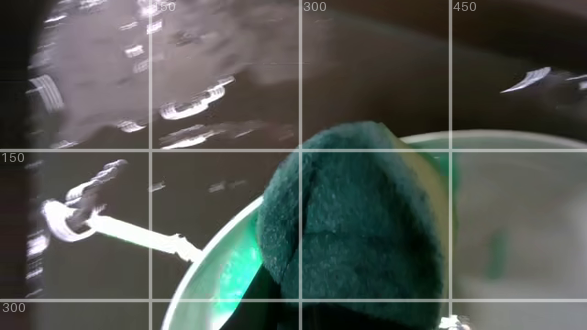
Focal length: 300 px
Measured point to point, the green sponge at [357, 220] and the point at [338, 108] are 3.9cm apart.
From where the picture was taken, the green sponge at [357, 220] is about 6.9cm away.
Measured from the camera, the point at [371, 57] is 8.8cm away.
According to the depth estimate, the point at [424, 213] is 6.8cm from the camera.
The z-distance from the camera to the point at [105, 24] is 8.8cm.
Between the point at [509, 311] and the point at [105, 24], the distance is 16.4cm.
